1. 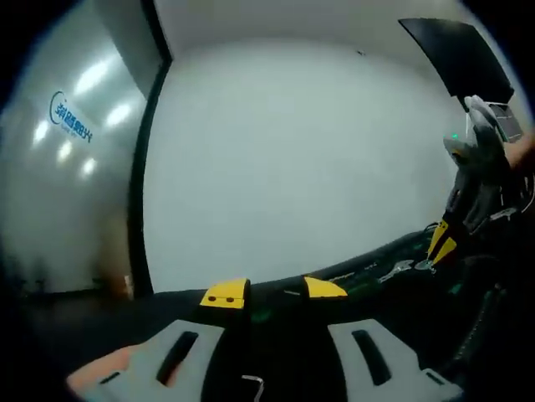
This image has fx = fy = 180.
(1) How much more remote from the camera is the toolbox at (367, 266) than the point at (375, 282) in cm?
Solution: 10.9
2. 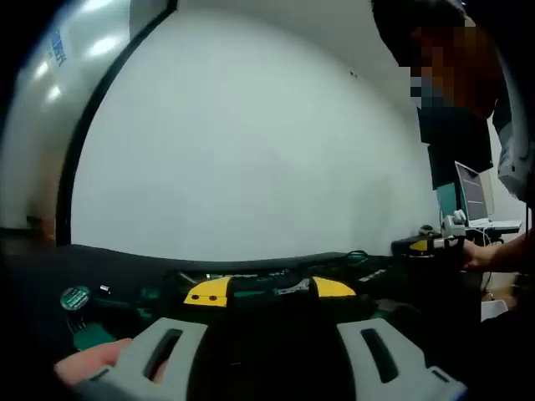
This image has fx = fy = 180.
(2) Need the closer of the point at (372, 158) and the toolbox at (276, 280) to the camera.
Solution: toolbox at (276, 280)
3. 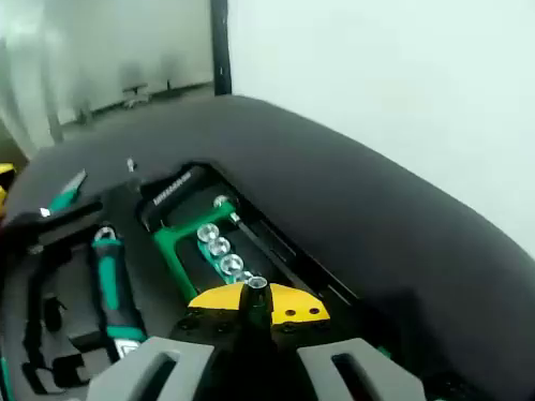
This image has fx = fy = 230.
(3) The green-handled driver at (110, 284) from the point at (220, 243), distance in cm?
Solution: 8.8
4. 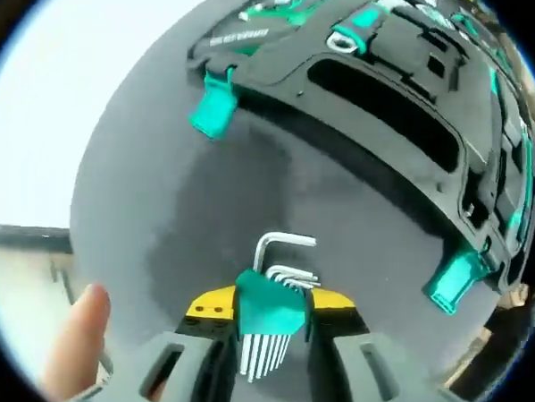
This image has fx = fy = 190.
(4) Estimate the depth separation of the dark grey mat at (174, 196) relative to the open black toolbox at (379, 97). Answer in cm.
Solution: 6.7
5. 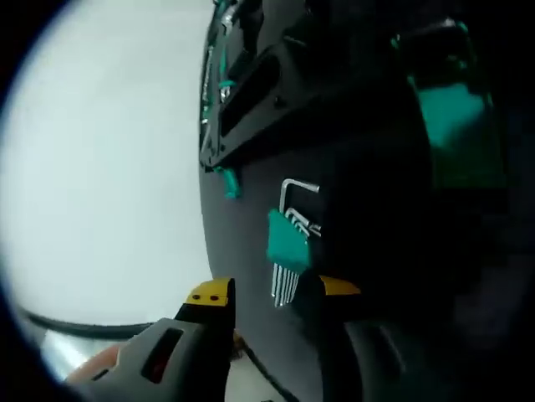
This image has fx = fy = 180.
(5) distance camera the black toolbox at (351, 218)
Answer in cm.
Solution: 9.7
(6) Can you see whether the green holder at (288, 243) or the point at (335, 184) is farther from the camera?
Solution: green holder at (288, 243)
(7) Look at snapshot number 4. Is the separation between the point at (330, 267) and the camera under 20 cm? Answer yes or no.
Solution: Yes
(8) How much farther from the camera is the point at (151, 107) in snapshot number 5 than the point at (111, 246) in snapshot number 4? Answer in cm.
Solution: 23.8
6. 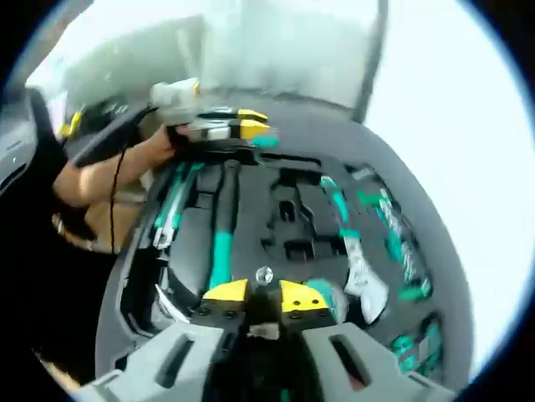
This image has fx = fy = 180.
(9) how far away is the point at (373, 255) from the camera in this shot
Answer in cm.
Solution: 17.0
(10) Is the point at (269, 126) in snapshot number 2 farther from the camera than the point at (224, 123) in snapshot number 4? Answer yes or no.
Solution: Yes
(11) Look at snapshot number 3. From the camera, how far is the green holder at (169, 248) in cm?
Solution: 15.6
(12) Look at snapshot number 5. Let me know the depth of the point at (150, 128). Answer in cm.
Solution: 43.5
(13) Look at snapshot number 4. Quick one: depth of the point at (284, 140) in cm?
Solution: 13.3
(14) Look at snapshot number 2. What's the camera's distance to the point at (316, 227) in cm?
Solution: 82.0
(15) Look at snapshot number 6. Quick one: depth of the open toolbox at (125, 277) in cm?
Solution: 11.1
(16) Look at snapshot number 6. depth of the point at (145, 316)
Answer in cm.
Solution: 11.1
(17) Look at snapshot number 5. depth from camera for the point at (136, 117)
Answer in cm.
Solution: 40.0
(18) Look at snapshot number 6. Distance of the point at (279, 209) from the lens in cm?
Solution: 21.2
